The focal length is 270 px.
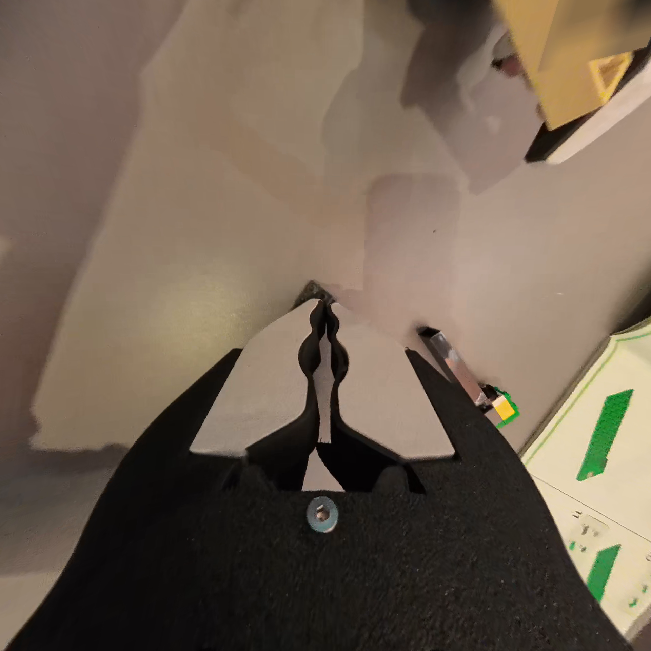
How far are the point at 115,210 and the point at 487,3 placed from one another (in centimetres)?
21.1

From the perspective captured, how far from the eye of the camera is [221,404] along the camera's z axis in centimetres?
7.5

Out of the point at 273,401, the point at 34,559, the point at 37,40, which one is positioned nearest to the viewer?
the point at 273,401

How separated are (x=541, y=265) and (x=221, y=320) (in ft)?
0.617

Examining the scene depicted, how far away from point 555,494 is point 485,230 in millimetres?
187

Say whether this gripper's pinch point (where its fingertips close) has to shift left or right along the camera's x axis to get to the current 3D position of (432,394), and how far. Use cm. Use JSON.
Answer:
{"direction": "right", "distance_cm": 3.1}

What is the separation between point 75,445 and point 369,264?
19.9 cm

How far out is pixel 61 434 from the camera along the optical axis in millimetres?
157

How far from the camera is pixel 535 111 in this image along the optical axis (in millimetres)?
145

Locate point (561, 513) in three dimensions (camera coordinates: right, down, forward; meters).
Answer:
(0.166, 0.133, 0.192)

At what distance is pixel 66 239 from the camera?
0.455ft

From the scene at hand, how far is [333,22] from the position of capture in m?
0.131

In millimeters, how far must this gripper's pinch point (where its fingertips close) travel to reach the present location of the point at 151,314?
95

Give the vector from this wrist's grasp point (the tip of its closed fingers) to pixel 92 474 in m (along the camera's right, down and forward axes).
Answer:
(-0.139, 0.098, 0.019)

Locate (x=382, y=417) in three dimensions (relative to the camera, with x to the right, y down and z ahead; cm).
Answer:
(1.5, 2.4, 7.2)

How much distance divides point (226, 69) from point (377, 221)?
0.102m

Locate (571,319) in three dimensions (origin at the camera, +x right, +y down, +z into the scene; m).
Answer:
(0.151, -0.004, 0.168)

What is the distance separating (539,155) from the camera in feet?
0.233

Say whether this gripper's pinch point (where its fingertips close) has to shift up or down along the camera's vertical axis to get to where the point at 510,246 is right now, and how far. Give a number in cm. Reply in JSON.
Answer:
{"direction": "up", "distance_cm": 3.6}

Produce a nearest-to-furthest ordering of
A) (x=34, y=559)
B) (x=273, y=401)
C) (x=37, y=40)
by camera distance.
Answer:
(x=273, y=401) < (x=37, y=40) < (x=34, y=559)

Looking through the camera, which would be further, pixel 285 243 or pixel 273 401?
pixel 285 243

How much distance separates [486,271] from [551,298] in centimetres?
4.6

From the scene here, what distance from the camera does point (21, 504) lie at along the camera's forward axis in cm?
16.2

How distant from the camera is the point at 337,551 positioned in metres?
0.045

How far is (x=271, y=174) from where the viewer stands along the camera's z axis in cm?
14.1

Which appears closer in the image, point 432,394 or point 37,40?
point 432,394

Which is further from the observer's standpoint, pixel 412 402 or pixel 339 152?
pixel 339 152
